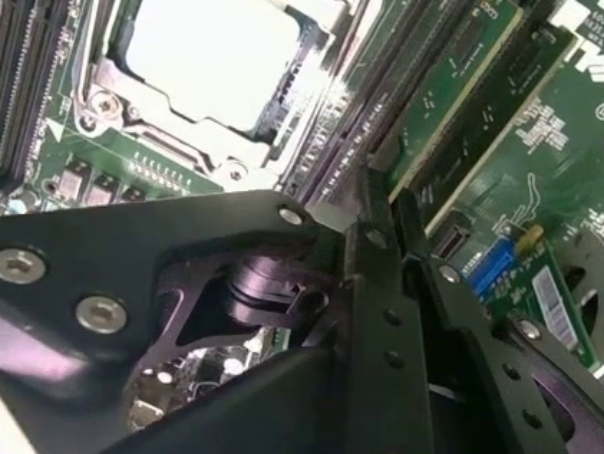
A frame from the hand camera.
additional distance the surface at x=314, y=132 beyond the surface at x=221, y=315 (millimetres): 70
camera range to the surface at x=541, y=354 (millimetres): 113
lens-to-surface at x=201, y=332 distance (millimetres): 106
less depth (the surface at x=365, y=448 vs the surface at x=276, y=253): surface at x=365, y=448
